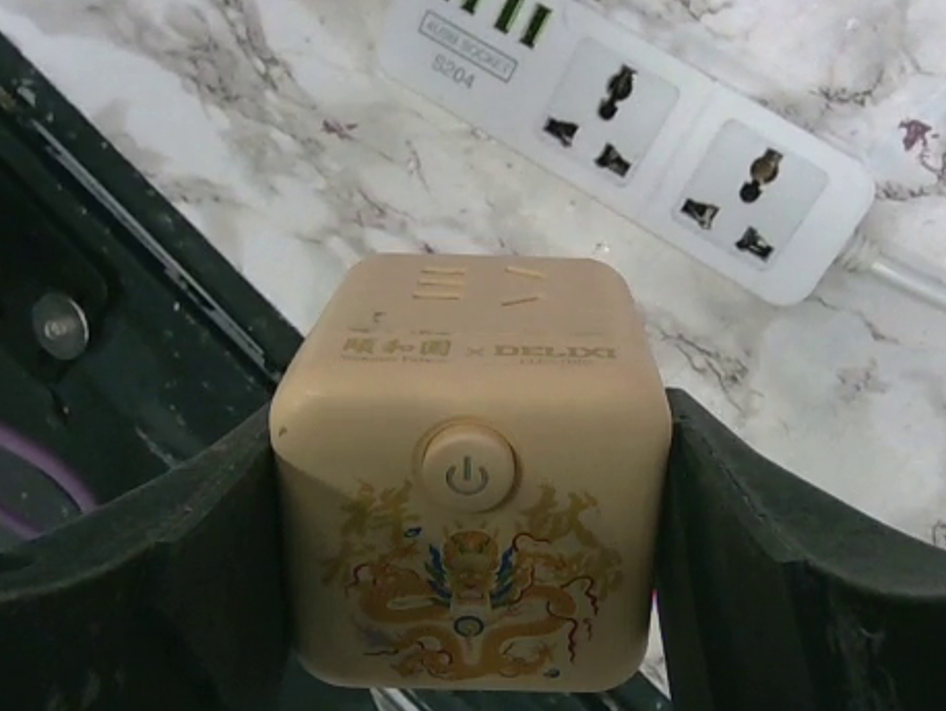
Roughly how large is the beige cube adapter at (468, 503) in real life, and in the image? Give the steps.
Actual size ≈ 7.2 cm
Endpoints: (465, 686), (474, 256)
Apparent size = √((474 − 465)² + (686 − 256)²) = 430 px
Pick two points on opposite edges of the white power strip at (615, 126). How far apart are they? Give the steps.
Actual size ≈ 4.7 cm
Endpoints: (580, 187), (660, 52)
Apparent size = √((660 − 580)² + (187 − 52)²) = 157 px
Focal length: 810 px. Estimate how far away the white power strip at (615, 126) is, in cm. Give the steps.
Depth = focal length × actual size / apparent size = 810 × 4.7 / 157 = 24.2 cm
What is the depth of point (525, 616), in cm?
11.7
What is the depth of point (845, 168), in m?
0.230
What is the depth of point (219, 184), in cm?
32.7
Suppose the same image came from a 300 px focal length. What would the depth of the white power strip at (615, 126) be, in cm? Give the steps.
Depth = focal length × actual size / apparent size = 300 × 4.7 / 157 = 9.0 cm
